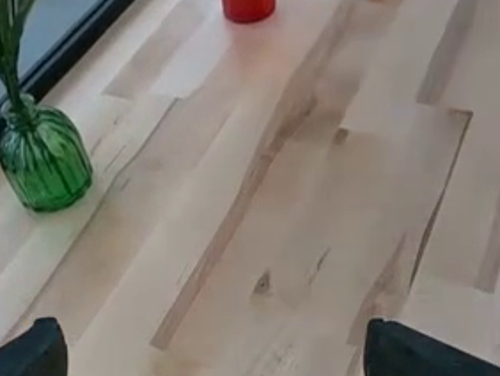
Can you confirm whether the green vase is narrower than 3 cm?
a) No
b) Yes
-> a
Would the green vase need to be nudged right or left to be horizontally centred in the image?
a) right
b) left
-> a
